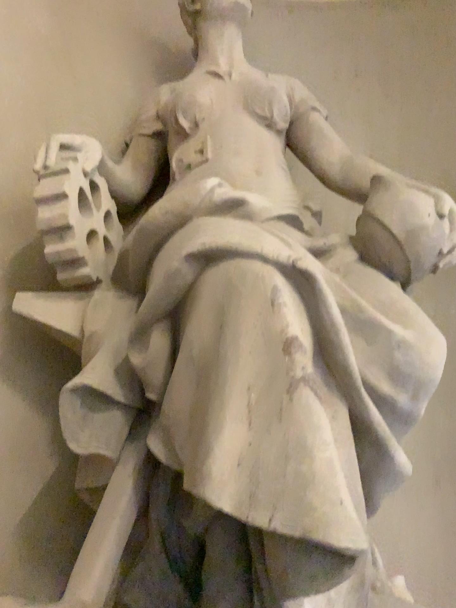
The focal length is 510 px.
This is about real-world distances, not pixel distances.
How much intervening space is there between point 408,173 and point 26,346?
2280 mm

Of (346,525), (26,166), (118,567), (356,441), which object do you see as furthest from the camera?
(26,166)

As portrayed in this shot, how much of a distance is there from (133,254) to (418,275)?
95 centimetres

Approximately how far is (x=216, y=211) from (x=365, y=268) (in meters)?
0.55

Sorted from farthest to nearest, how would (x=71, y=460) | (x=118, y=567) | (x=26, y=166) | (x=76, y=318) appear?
(x=26, y=166) > (x=71, y=460) > (x=76, y=318) > (x=118, y=567)

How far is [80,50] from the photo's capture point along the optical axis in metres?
2.68

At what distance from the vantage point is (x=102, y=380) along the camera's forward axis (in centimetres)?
150

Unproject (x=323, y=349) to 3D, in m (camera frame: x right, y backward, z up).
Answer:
(0.22, -1.22, -0.11)

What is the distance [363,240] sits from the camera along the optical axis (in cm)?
175

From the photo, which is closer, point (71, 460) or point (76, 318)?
point (76, 318)

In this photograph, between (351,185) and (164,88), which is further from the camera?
(164,88)

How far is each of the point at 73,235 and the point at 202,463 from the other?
97 cm

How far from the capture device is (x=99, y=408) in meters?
1.50

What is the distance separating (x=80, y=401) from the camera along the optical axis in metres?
1.47

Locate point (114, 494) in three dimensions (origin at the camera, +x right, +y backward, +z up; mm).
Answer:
(-316, -1397, -526)

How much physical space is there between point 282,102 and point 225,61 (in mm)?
373

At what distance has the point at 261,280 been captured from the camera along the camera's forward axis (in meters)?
1.13

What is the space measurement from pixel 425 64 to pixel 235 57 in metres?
1.43

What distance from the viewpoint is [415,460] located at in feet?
8.04

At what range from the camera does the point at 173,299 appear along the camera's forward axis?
1304mm

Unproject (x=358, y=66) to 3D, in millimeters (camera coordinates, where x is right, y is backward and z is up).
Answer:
(842, -3305, 1532)

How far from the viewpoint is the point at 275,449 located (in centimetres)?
97
